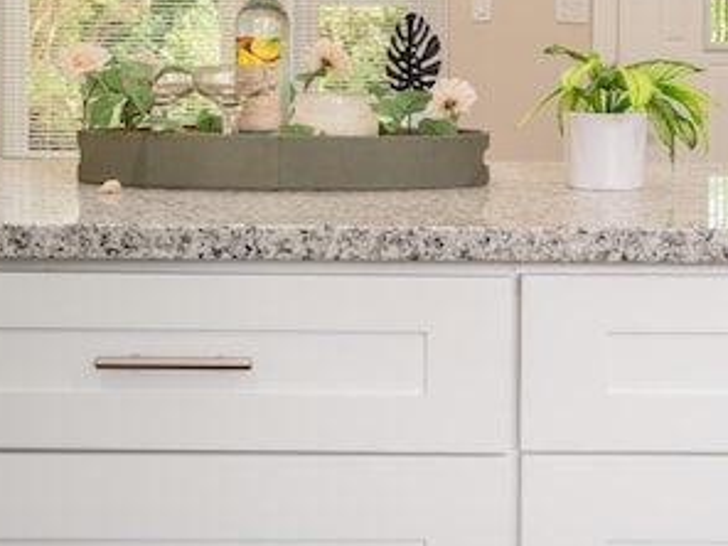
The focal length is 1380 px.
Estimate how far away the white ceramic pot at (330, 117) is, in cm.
166.8
